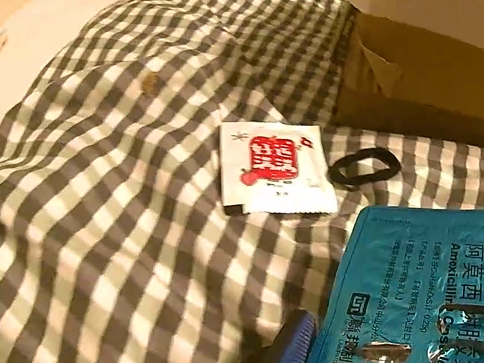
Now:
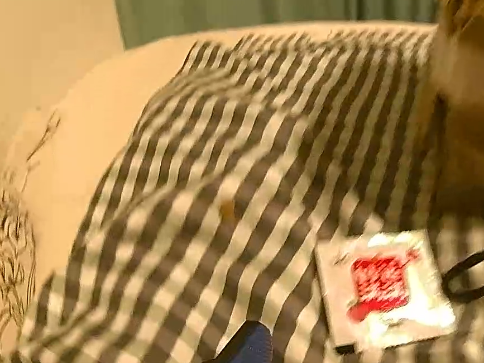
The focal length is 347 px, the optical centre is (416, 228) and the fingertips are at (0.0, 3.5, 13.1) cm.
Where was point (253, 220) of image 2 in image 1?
[169, 97]
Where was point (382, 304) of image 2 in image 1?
[271, 174]
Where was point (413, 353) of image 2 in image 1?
[296, 225]
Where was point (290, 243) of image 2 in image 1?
[197, 118]
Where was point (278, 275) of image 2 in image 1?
[181, 139]
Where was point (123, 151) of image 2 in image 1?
[68, 45]
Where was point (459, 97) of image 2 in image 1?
[366, 10]
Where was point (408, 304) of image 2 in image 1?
[296, 178]
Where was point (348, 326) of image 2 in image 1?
[238, 189]
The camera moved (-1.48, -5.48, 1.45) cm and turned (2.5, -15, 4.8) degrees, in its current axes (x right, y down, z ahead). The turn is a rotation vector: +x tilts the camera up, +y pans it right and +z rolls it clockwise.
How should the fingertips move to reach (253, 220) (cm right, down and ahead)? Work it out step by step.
Match in image 1: (169, 97)
Lens distortion: too large to triangulate
Estimated depth ≈ 17.3 cm
Right of the camera ≈ -8.8 cm
Down from the camera ≈ -0.4 cm
Offset = (right, down, depth) - fingertips = (-8.8, -0.4, 17.3) - (0.0, 3.5, 13.1) = (-8.8, -3.9, 4.2) cm
Between the fingers? no
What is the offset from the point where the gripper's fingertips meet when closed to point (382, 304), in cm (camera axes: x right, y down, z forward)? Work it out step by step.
Match in image 1: (271, 174)
Lens distortion: noticeable, but triangulation still works here
Corrected for the turn = (271, 174) rotated by (-2.5, 15, -4.8) degrees = (367, 200)
Shift in y = 200 - 304 = -104 px
Pixels from centre = 200 - 228 = -28 px
Depth = (focal length * move down - pixels from centre * move ahead) / shift = (347 * (-5.48) - (-28) * 1.45) / (-104) = (-1901.56 - (-40.6)) / (-104) = -1860.96 / (-104) = 17.9 cm
Right of the camera = (x - centre x) * depth / focal length = (382 - 416) * 17.9 / 347 = -1.8 cm
Down from the camera = (y - centre y) * depth / focal length = (304 - 228) * 17.9 / 347 = 3.9 cm
Offset = (right, down, depth) - fingertips = (-1.8, 3.9, 17.9) - (0.0, 3.5, 13.1) = (-1.8, 0.4, 4.8) cm
Between the fingers? no
